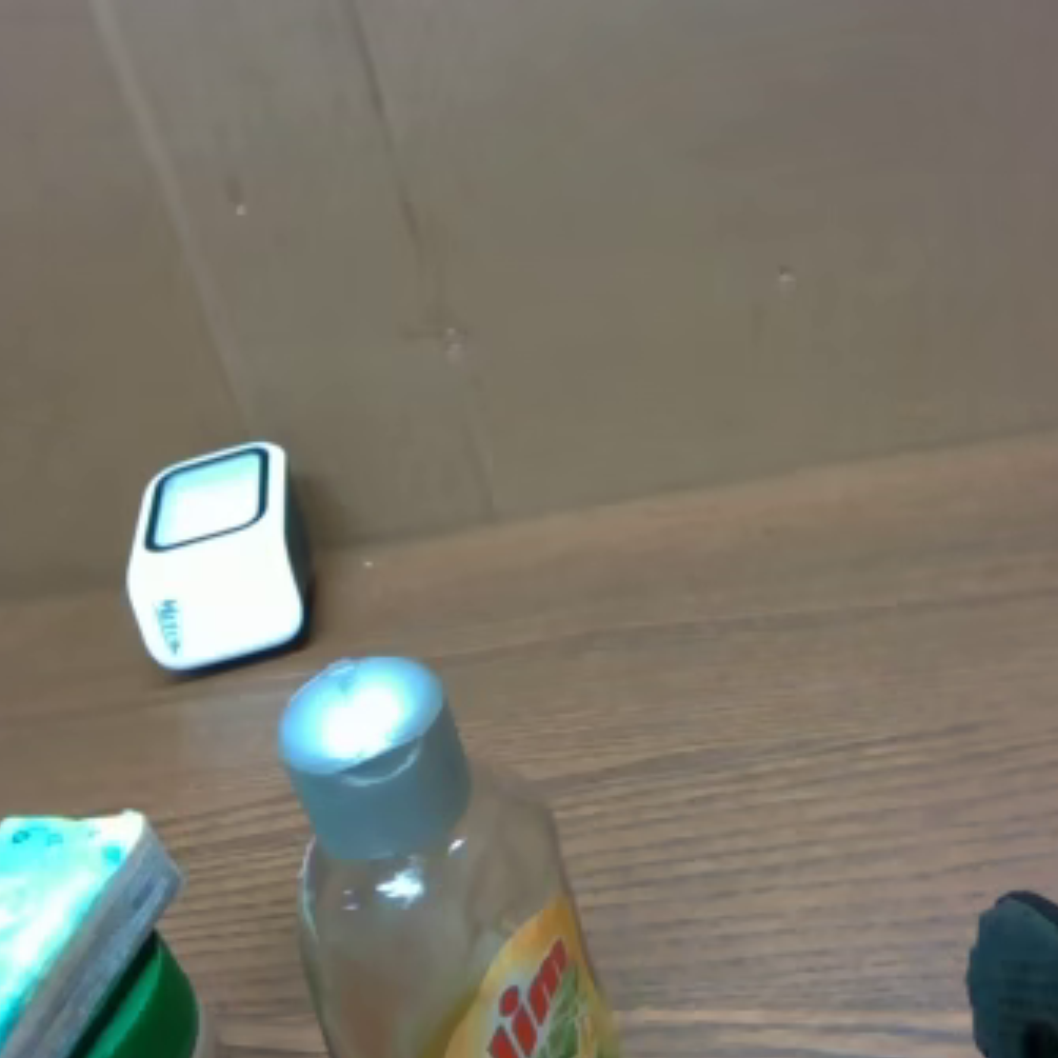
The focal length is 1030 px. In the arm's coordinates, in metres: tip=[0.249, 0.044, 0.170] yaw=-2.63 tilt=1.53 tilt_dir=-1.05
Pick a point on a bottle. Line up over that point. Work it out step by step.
Bottle: at (446, 961)
Spot straight below the gripper: below the picture
Error right in the picture ≈ -0.026 m
Error up in the picture ≈ 0.064 m
Picture right, in the arm's axes = (cos(yaw), sin(yaw)) = (cos(-2.63), sin(-2.63)) = (-0.872, -0.490)
Picture up, in the arm's axes = (-sin(yaw), cos(yaw)) = (0.490, -0.872)
Move = error right × picture right + error up × picture up = -0.026 × (-0.872, -0.490) + 0.064 × (0.490, -0.872) = (0.054, -0.043) m
Goal = tip + move = (0.249, 0.044) + (0.054, -0.043) = (0.303, 0.001) m
Distance to move = √(0.054² + (-0.043)²) = 0.069 m
Lined up already (within 0.02 m)? 0.069 ≥ 0.02, so no
